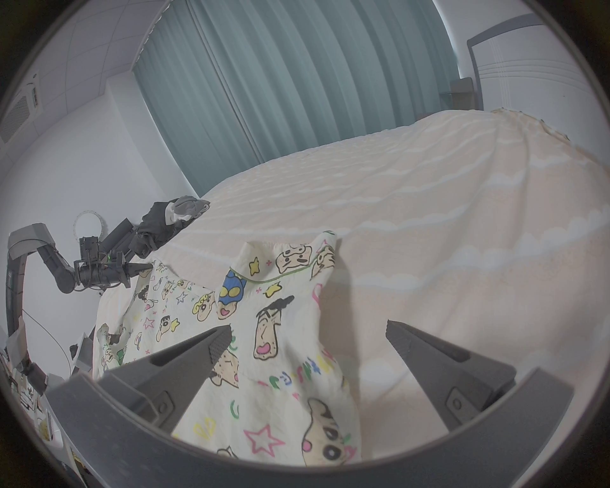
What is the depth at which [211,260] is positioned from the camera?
30.0 centimetres

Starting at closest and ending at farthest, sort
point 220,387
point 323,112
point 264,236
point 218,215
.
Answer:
1. point 220,387
2. point 264,236
3. point 218,215
4. point 323,112

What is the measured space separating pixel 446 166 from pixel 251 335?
13.03 inches

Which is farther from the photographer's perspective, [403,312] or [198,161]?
[198,161]

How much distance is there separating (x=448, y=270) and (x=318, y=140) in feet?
4.531

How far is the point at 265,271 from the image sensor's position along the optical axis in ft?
0.639

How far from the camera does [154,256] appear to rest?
538 mm

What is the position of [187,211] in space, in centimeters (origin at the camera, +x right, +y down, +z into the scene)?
(-52.9, -14.8, 63.8)

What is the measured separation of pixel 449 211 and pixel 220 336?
227 millimetres

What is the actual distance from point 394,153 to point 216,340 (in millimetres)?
464

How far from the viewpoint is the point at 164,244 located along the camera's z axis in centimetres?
61.0

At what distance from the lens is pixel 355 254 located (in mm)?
173

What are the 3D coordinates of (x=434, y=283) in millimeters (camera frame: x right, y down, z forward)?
(99, 30, 103)

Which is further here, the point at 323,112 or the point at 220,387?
the point at 323,112

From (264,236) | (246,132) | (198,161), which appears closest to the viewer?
(264,236)

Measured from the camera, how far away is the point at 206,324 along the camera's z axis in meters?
0.167

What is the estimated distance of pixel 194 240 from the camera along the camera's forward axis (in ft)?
1.444

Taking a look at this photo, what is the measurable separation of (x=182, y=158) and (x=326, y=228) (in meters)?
2.716

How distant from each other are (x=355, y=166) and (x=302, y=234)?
278 mm

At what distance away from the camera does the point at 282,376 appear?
0.095 metres

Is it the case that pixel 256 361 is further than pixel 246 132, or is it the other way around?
pixel 246 132

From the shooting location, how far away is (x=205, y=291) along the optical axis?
220 millimetres

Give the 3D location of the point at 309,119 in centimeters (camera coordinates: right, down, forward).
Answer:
(4.2, -96.3, 108.4)
